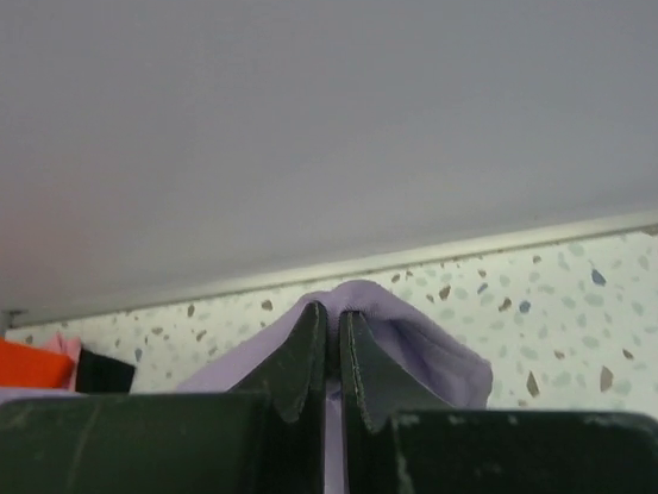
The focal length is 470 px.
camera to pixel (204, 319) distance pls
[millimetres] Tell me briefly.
Close to 697 millimeters.
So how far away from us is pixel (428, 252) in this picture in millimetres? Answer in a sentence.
The camera is 624 millimeters from pixel (428, 252).
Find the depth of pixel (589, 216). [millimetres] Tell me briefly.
Close to 570 millimeters.
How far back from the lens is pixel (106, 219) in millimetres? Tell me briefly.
576 millimeters from the camera.
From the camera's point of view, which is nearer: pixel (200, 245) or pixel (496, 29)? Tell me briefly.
Pixel (496, 29), by the look of it.
